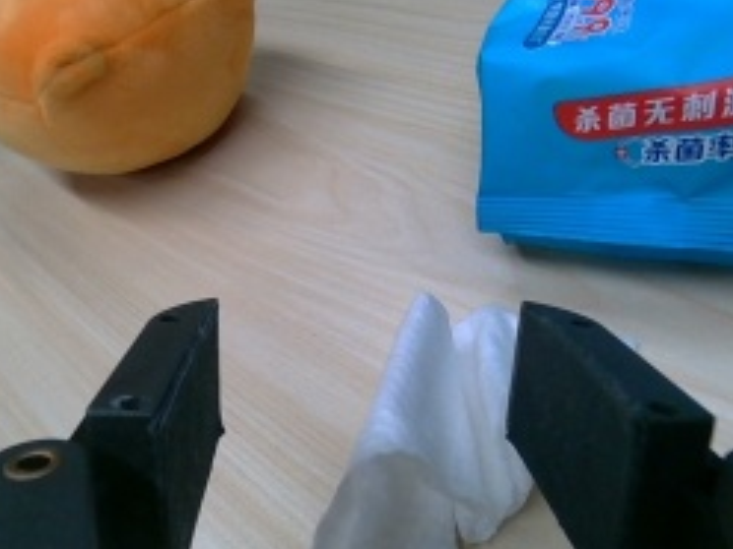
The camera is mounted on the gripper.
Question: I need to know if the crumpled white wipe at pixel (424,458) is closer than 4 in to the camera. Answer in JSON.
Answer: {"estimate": false}

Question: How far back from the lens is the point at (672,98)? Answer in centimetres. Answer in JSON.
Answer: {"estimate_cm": 15.7}

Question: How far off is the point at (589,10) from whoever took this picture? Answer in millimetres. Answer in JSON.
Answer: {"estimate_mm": 176}

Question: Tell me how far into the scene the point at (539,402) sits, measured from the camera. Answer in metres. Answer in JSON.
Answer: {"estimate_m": 0.096}

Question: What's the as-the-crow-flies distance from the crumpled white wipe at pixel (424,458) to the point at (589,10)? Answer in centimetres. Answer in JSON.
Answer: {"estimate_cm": 12.4}

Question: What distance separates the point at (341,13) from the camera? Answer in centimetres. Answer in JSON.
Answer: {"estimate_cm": 36.3}

